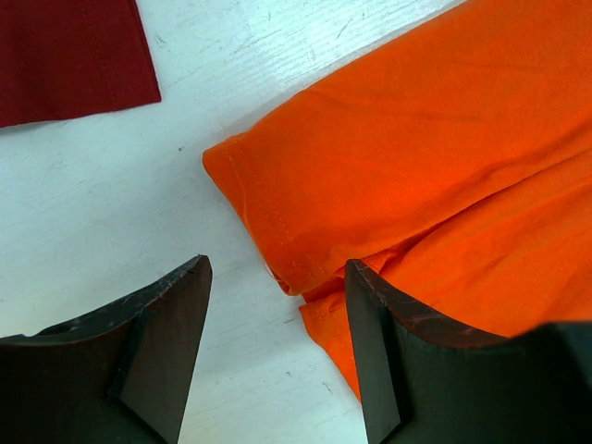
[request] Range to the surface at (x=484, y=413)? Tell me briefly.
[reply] Relative to the camera, the surface at (x=484, y=413) sits at a depth of 4.8 cm.
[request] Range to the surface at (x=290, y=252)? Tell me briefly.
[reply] Relative to the camera, the surface at (x=290, y=252) sits at a depth of 20.1 cm.
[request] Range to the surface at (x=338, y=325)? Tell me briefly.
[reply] Relative to the camera, the surface at (x=338, y=325) sits at a depth of 21.6 cm.
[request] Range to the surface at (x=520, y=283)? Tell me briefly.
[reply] Relative to the camera, the surface at (x=520, y=283) sits at a depth of 21.7 cm.
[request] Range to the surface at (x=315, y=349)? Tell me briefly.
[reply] Relative to the camera, the surface at (x=315, y=349) sits at a depth of 23.4 cm.
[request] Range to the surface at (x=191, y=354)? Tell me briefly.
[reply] Relative to the camera, the surface at (x=191, y=354) sits at a depth of 12.4 cm.
